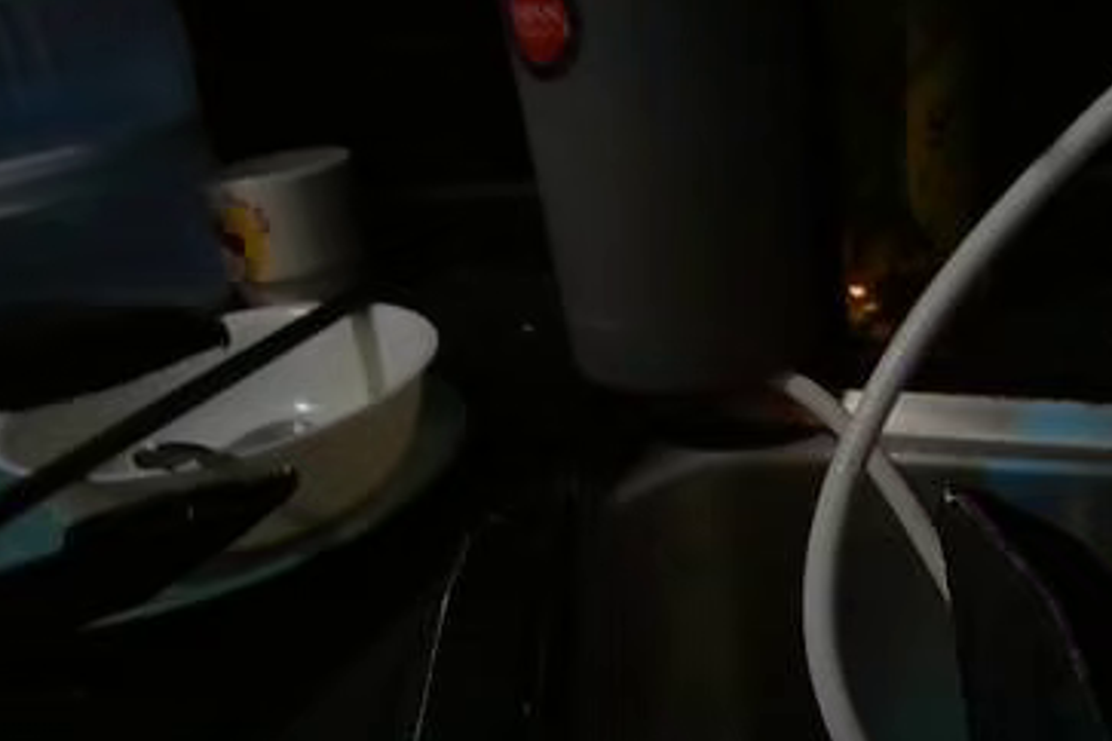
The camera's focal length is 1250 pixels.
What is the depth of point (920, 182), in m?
0.509
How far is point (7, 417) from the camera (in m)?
0.428
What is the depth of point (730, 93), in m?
0.473
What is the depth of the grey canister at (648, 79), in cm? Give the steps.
Actual span: about 12.3 cm
Edges: (522, 105), (825, 44)
Span in the image = sqrt((825 - 522)^2 + (105 - 44)^2) = 309 px
Depth = focal length * actual span / span in the image = 1250 * 12.3 / 309 = 49.8 cm
